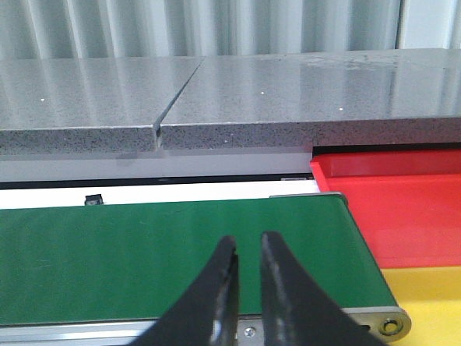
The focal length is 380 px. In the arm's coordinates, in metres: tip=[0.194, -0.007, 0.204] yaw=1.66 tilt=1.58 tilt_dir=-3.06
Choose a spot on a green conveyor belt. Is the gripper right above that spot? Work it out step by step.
Green conveyor belt: at (76, 264)
Spot straight below the gripper: (254, 262)
Gap right in the image ~ -0.146 m
Gap up in the image ~ 0.156 m
Image right, in the arm's axes = (cos(yaw), sin(yaw)) = (cos(1.66), sin(1.66)) = (-0.089, 0.996)
Image up, in the arm's axes = (-sin(yaw), cos(yaw)) = (-0.996, -0.089)
Move = gap right * image right + gap up * image up = -0.146 * (-0.089, 0.996) + 0.156 * (-0.996, -0.089) = (-0.142, -0.159) m
Target = tip + move = (0.194, -0.007) + (-0.142, -0.159) = (0.052, -0.166) m
Length of the move = sqrt((-0.142)**2 + (-0.159)**2) = 0.213 m
Lined up (within 0.02 m)? 0.213 >= 0.02, so no
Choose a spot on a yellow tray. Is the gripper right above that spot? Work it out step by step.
Yellow tray: at (450, 303)
Spot straight below the gripper: (254, 262)
Gap right in the image ~ 0.152 m
Gap up in the image ~ 0.166 m (measured parallel to the ground, though from here the point appears below the landing spot)
Image right, in the arm's axes = (cos(yaw), sin(yaw)) = (cos(1.66), sin(1.66)) = (-0.089, 0.996)
Image up, in the arm's axes = (-sin(yaw), cos(yaw)) = (-0.996, -0.089)
Move = gap right * image right + gap up * image up = 0.152 * (-0.089, 0.996) + 0.166 * (-0.996, -0.089) = (-0.179, 0.137) m
Target = tip + move = (0.194, -0.007) + (-0.179, 0.137) = (0.015, 0.130) m
Length of the move = sqrt((-0.179)**2 + 0.137**2) = 0.225 m
Lined up (within 0.02 m)? 0.225 >= 0.02, so no
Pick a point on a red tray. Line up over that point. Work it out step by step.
Red tray: at (424, 206)
Spot straight below the gripper: (254, 262)
Gap right in the image ~ 0.201 m
Gap up in the image ~ 0.324 m
Image right, in the arm's axes = (cos(yaw), sin(yaw)) = (cos(1.66), sin(1.66)) = (-0.089, 0.996)
Image up, in the arm's axes = (-sin(yaw), cos(yaw)) = (-0.996, -0.089)
Move = gap right * image right + gap up * image up = 0.201 * (-0.089, 0.996) + 0.324 * (-0.996, -0.089) = (-0.341, 0.171) m
Target = tip + move = (0.194, -0.007) + (-0.341, 0.171) = (-0.147, 0.164) m
Length of the move = sqrt((-0.341)**2 + 0.171**2) = 0.381 m
Lined up before moving (within 0.02 m)? 0.381 >= 0.02, so no
